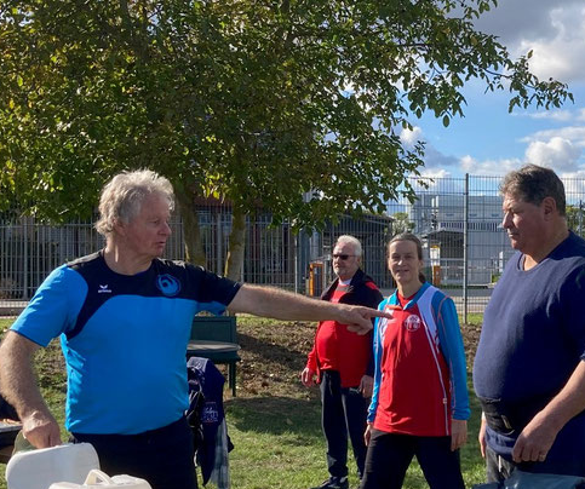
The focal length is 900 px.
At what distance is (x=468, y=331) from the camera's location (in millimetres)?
14007

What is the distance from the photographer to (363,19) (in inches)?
426

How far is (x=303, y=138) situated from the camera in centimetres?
1020

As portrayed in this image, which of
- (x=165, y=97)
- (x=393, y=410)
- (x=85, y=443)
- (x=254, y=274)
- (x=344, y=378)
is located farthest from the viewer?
(x=254, y=274)

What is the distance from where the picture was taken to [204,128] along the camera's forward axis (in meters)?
9.61

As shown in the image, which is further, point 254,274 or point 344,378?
point 254,274

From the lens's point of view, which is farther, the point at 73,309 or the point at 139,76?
the point at 139,76

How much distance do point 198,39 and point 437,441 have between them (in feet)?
20.6

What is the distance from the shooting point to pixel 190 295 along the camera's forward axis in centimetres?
363

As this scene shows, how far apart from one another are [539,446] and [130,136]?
7.07m

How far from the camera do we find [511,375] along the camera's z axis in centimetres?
356

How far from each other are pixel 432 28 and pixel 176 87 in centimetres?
347

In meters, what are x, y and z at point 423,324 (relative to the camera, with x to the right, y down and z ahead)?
(0.71, 0.44, 4.91)

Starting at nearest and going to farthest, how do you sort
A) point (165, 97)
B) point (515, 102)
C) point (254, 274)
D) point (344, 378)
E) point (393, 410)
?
point (393, 410) → point (344, 378) → point (165, 97) → point (515, 102) → point (254, 274)

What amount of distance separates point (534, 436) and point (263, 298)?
121cm

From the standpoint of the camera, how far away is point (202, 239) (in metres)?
14.0

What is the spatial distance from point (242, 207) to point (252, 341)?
267cm

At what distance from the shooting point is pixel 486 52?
11.4m

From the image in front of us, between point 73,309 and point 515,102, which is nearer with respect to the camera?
point 73,309

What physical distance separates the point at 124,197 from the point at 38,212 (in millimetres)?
7525

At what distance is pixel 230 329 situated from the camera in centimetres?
1057

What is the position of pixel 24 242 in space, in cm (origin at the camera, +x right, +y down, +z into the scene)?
(-433, -3, 1456)

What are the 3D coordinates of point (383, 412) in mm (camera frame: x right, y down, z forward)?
(493, 909, 4882)
